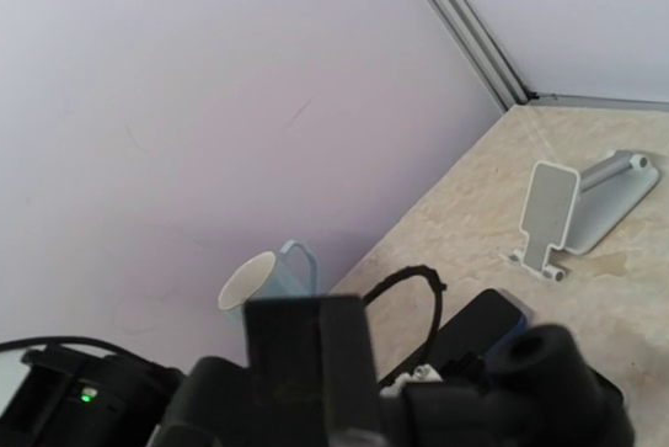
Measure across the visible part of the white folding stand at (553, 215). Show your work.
Real size ≈ 14.1 cm
Opposite edges: (510, 260), (618, 150)
Size in pixels = √((618 − 510)² + (260 − 150)²) = 154 px
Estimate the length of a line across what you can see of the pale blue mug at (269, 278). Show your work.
Real size ≈ 11.9 cm
Opposite edges: (217, 298), (316, 261)
Size in pixels = √((316 − 217)² + (298 − 261)²) = 106 px
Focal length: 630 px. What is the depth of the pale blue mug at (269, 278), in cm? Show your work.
Depth = focal length × real size ÷ size in pixels = 630 × 11.9 ÷ 106 = 70.7 cm
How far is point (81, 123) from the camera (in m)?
0.657
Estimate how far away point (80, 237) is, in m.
0.693
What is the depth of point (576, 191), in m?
0.483
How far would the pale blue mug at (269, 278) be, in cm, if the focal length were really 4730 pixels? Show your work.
Depth = focal length × real size ÷ size in pixels = 4730 × 11.9 ÷ 106 = 531.0 cm
